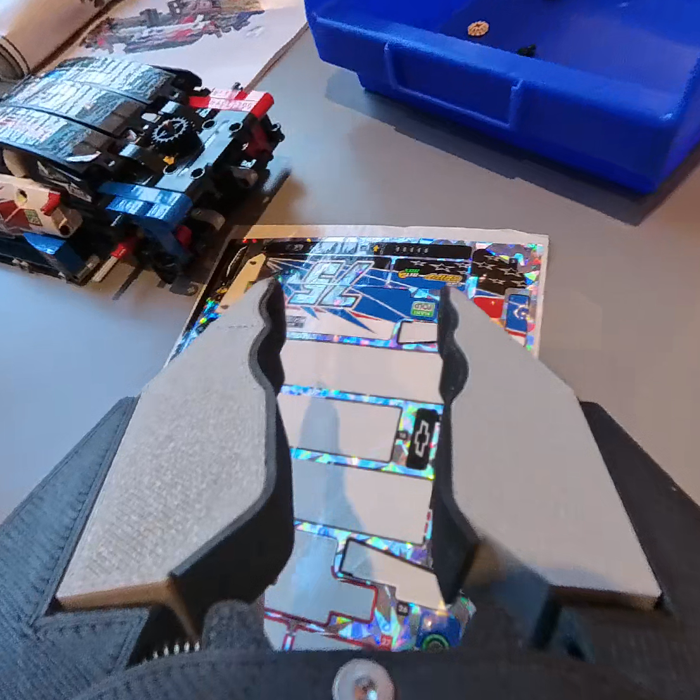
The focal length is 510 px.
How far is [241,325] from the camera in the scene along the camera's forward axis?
0.376ft

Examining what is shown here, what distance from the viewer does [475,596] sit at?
7.3 cm

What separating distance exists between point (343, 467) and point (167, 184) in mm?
147

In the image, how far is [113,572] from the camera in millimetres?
65

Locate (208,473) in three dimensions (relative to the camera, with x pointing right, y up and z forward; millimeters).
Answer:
(-22, -19, 79)

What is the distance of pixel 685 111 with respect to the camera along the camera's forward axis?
0.167 m

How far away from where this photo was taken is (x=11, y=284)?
296 millimetres

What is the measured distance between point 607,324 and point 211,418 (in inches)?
6.32

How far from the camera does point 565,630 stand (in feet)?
0.202

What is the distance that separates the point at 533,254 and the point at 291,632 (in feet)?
0.562

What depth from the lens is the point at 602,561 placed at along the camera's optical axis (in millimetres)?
66

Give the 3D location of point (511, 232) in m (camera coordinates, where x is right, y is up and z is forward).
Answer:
(0.073, 0.052, 0.227)

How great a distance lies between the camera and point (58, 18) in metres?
0.434

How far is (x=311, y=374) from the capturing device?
21.2 cm

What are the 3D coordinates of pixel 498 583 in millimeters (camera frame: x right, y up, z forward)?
(20, -31, 68)
